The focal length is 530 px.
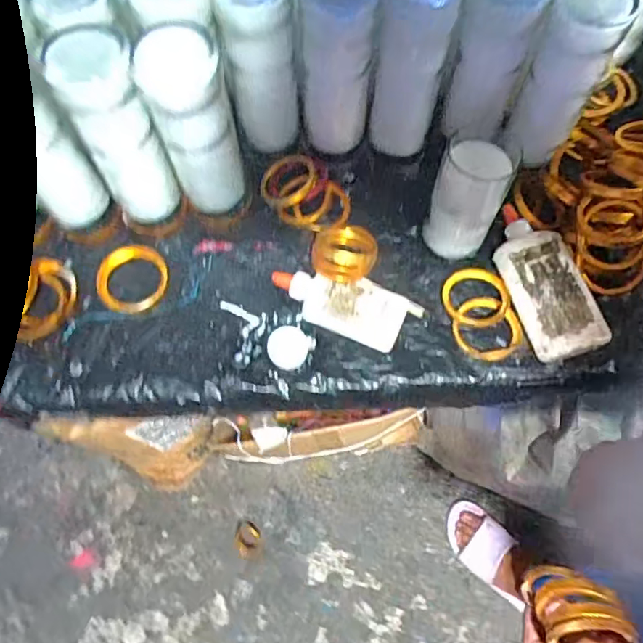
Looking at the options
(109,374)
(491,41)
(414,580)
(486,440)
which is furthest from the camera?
(414,580)

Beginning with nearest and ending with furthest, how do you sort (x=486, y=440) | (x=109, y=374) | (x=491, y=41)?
(x=491, y=41), (x=109, y=374), (x=486, y=440)

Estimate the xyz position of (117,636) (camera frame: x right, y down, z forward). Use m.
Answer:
(-0.401, 0.617, 1.048)

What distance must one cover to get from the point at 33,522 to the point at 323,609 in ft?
2.062

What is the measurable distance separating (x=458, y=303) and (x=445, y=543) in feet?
2.359

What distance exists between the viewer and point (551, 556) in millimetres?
1052

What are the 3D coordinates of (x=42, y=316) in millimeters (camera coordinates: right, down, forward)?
(-285, -5, 545)

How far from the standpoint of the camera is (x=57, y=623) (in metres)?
1.058

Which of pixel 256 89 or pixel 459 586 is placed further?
pixel 459 586

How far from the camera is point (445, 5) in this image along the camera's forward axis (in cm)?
45.5

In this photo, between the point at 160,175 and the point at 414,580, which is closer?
the point at 160,175

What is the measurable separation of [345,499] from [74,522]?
574mm

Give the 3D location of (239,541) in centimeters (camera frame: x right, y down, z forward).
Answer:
(-16.8, 45.4, 110.1)

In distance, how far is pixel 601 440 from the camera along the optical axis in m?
0.910

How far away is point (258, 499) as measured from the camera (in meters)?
1.141

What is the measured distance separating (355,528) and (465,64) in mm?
912

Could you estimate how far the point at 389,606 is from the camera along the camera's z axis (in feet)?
3.495

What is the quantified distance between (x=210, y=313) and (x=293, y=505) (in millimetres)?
708

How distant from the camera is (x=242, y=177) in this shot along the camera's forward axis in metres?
0.548

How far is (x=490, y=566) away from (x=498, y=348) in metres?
0.713

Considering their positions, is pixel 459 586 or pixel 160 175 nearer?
pixel 160 175

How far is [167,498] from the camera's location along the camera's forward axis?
3.732 ft

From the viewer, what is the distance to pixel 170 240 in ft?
1.902
